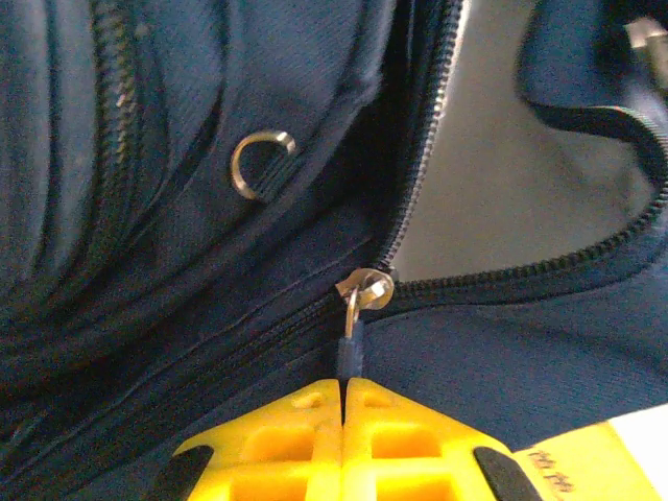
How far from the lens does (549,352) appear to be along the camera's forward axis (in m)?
0.110

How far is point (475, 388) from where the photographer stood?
0.110 meters

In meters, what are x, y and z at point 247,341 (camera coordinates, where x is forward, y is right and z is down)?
(0.117, -0.024, 0.025)

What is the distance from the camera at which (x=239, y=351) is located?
0.386 feet

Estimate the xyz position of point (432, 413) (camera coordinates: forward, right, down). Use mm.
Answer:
(75, 18, 29)

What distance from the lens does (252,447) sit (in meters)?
0.067

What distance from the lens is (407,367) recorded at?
113 mm

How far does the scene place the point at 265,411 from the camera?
0.076 metres

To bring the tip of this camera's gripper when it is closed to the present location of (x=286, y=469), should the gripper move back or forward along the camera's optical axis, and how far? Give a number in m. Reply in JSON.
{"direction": "back", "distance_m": 0.035}

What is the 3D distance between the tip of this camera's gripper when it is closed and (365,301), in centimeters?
2.6

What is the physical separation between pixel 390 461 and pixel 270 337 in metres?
0.063

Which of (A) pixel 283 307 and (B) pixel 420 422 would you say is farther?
(A) pixel 283 307

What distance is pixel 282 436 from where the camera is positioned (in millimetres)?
72

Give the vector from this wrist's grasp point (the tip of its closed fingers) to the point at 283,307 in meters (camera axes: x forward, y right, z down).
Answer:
(0.022, -0.015, -0.019)

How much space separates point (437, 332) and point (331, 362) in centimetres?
3.0

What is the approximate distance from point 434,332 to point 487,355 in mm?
15

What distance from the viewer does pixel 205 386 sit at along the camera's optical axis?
0.121 metres

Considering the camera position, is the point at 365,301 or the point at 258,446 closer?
the point at 258,446

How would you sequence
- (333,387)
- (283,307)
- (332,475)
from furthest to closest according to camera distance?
(283,307) → (333,387) → (332,475)

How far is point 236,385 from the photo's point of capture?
0.393 feet

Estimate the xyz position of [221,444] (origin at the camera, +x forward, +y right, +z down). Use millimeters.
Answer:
(64, -17, 30)

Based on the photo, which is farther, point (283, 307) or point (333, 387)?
point (283, 307)

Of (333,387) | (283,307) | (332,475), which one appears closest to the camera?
(332,475)

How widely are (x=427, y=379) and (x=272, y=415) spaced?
5.3 cm

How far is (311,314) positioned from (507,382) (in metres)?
0.056
